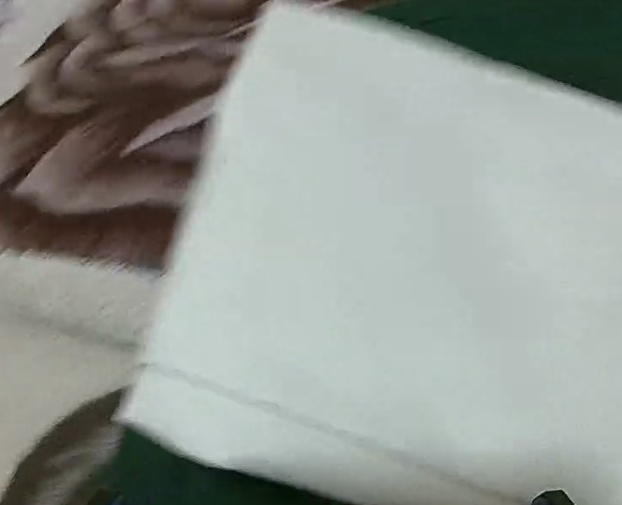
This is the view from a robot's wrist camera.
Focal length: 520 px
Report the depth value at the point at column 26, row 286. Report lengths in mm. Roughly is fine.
Around 264 millimeters

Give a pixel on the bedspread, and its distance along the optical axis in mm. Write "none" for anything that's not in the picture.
column 52, row 153, 320 millimeters

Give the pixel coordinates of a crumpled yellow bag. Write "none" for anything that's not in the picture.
none

